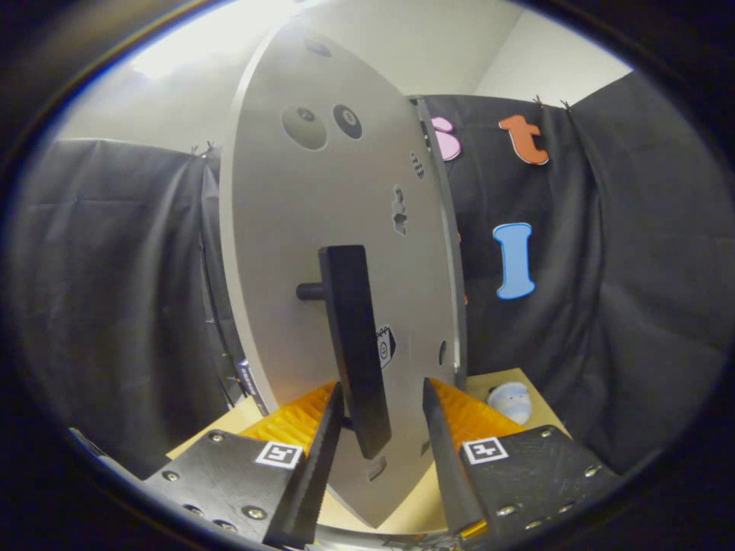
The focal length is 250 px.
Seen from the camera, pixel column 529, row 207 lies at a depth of 30.2in.
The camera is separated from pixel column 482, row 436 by 2.9in.
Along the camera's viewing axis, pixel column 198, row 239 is 37.1in out.
